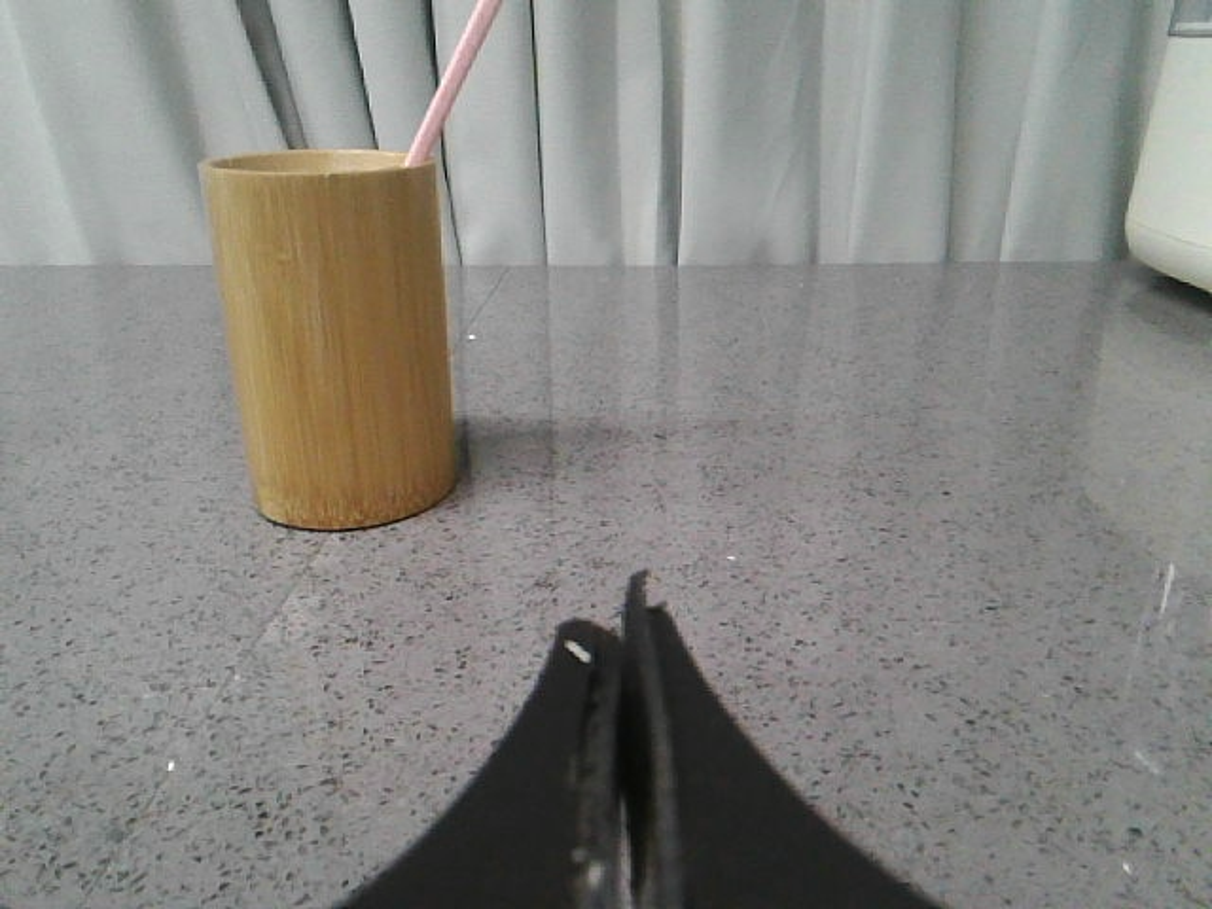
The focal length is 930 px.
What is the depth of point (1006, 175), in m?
0.719
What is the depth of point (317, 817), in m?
0.221
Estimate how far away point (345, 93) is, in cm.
72.1
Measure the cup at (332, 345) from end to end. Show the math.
Real span ≈ 15.0 cm
Opposite edges: (315, 150), (349, 527)
Span in pixels = √((349 - 315)² + (527 - 150)²) = 379 px
